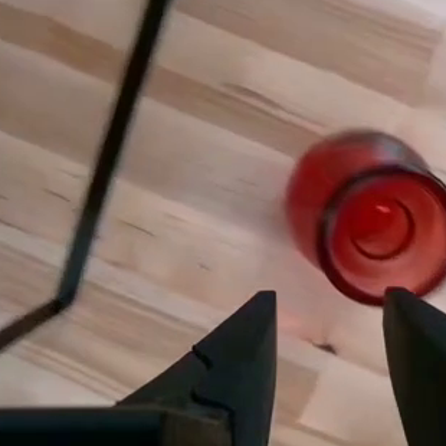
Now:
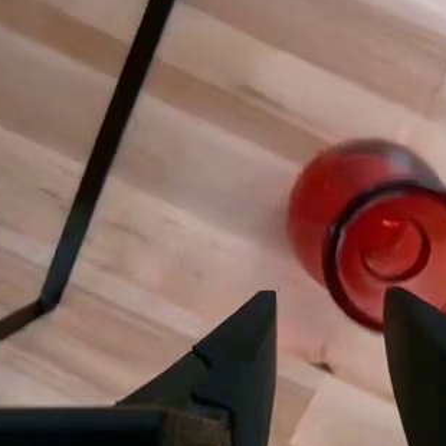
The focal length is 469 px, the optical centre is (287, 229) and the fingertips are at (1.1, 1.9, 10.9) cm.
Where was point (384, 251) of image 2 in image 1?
[377, 234]
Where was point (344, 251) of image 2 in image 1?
[335, 234]
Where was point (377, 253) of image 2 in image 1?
[371, 237]
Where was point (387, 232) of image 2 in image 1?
[382, 217]
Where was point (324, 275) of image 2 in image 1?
[318, 258]
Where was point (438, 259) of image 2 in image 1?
[423, 238]
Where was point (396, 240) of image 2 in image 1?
[390, 224]
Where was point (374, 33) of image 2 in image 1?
[361, 30]
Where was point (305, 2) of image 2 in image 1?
[293, 4]
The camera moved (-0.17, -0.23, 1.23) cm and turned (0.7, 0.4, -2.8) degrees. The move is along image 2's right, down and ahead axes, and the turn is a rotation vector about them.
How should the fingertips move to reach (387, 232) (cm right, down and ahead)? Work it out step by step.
Same point in image 1: (382, 217)
Lens distortion: small
Without the rotation = (382, 217) rotated by (-0.7, -0.4, 2.8) degrees = (379, 227)
Shift in x = 379 - 387 = -8 px, too small to triangulate
Estimated depth ≈ 13.7 cm
Right of the camera = (x - centre x) × depth / focal length = (387 - 287) × 13.7 / 469 = 2.9 cm
Down from the camera = (y - centre y) × depth / focal length = (232 - 229) × 13.7 / 469 = 0.1 cm
From the fingertips = (right, down, depth) - fingertips = (2.9, 0.1, 13.7) - (1.1, 1.9, 10.9) = (1.8, -1.8, 2.8) cm
Between the fingers? no
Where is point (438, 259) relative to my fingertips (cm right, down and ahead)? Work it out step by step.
Same point in image 1: (423, 238)
Lens distortion: small
Without the rotation = (423, 238) rotated by (-0.7, -0.4, 2.8) degrees = (419, 250)
Shift in x = 419 - 438 = -19 px
Pixels from centre = 419 - 287 = 132 px
Depth = (focal length × move right - pixels from centre × move ahead) / shift = (469 × (-0.17) - 132 × 1.23) / (-19) = (-79.73 - 162.36) / (-19) = -242.09 / (-19) = 12.7 cm
Right of the camera = (x - centre x) × depth / focal length = (438 - 287) × 12.7 / 469 = 4.1 cm
Down from the camera = (y - centre y) × depth / focal length = (259 - 229) × 12.7 / 469 = 0.8 cm
From the fingertips = (right, down, depth) - fingertips = (4.1, 0.8, 12.7) - (1.1, 1.9, 10.9) = (3.0, -1.1, 1.8) cm
Between the fingers? no
